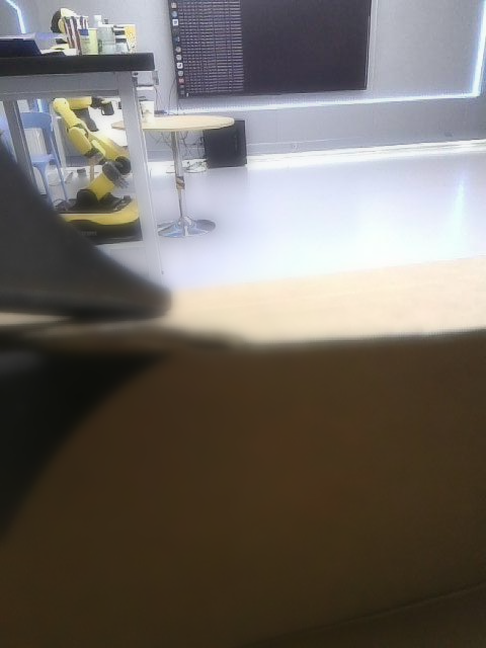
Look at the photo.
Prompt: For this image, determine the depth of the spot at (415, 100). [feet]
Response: 14ft

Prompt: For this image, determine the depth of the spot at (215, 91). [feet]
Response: 13ft

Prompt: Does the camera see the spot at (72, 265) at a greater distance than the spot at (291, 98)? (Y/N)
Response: N

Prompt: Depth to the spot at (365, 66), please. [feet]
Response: 13ft

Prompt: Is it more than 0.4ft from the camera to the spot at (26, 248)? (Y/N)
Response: N

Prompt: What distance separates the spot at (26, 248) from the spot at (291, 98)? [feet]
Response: 15ft

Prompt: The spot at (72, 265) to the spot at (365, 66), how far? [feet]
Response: 15ft

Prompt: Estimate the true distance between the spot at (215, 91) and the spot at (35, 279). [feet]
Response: 15ft

